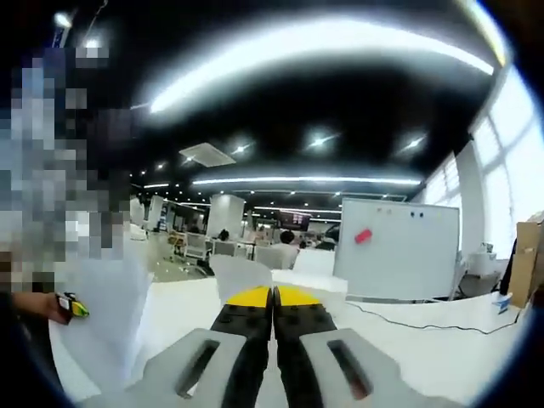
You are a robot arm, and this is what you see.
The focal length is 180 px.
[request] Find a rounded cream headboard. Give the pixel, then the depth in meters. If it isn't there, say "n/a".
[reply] n/a
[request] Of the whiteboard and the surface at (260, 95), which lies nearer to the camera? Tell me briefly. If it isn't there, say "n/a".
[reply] The whiteboard, by the look of it.
